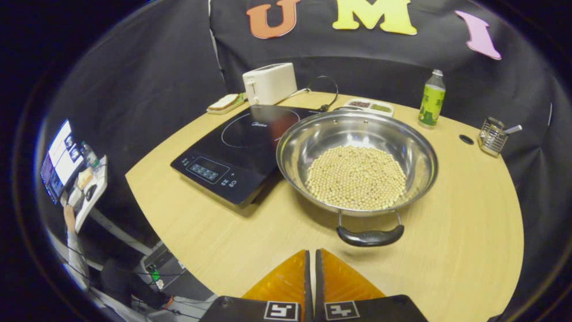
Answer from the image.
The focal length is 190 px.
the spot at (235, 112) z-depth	69.5 centimeters
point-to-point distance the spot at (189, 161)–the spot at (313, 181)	28.2 centimeters
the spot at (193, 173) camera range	34.8 centimeters
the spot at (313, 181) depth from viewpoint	33.5 centimeters
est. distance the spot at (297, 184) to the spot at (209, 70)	110.3 centimeters
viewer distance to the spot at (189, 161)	38.4 centimeters
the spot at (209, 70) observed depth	96.0 centimeters
